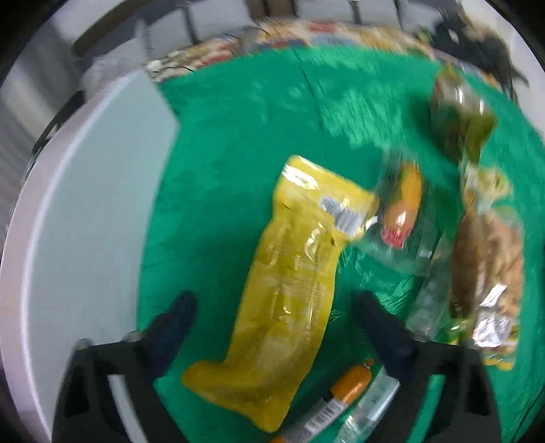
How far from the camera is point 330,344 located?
11.0 cm

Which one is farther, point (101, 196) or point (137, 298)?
point (137, 298)

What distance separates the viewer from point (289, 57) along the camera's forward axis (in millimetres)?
250

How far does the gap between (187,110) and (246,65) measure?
13.2 cm

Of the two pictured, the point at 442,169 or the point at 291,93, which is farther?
the point at 291,93

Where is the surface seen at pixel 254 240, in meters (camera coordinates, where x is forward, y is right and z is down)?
(0.142, -0.014, 0.004)

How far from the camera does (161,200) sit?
17.1 cm

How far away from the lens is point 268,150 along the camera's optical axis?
0.560 feet

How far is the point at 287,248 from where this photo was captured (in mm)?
115

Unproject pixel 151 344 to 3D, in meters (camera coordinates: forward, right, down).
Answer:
(0.063, -0.048, 0.043)

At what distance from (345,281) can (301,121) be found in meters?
0.151

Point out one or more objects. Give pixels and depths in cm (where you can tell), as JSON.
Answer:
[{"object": "white box", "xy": [85, 222]}, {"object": "yellow packet", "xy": [290, 273], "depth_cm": 11.1}]

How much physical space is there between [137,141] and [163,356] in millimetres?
168

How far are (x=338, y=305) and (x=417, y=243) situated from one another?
7.0 cm

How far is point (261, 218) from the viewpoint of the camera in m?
0.147

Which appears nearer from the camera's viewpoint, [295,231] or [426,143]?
[295,231]

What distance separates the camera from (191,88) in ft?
0.836

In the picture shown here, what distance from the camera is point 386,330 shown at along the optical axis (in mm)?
73
